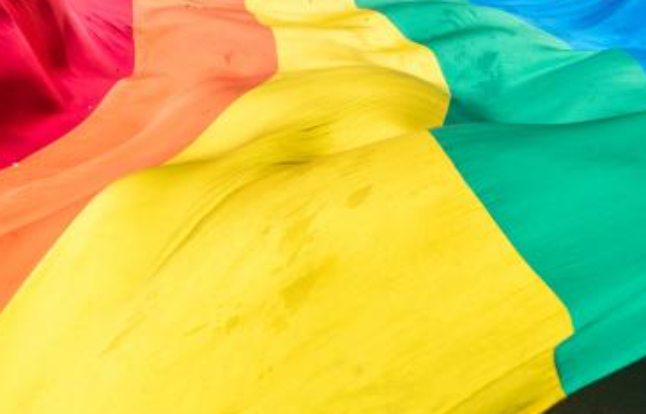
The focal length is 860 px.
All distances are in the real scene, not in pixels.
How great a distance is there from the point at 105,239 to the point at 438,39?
140 inches

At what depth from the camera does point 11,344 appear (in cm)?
228

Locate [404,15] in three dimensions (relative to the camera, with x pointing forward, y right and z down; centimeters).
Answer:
(615, 59, -139)

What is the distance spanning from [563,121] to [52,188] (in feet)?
7.61

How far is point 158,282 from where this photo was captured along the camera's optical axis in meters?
2.31

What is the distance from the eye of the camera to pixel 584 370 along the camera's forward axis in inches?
72.2

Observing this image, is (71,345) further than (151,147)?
No

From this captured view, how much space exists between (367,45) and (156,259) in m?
3.53

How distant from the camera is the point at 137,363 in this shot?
2.07 m

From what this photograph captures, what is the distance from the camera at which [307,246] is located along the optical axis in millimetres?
2296

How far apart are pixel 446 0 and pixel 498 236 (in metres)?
4.63

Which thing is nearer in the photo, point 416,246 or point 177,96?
point 416,246

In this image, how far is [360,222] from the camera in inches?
92.2

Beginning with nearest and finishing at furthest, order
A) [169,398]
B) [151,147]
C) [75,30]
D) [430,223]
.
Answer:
[169,398] < [430,223] < [151,147] < [75,30]

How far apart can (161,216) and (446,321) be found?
99cm

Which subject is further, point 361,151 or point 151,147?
point 151,147

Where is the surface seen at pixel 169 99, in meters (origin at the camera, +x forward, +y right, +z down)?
(4.74, -0.86, -0.60)

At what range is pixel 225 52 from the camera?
5.45m

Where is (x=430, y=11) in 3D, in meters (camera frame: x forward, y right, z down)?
(6.17, 0.78, -1.41)

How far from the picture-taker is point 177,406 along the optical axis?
194 cm

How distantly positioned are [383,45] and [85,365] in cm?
393

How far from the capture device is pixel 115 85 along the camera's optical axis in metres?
5.17

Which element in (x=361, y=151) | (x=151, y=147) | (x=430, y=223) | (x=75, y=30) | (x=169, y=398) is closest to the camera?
(x=169, y=398)
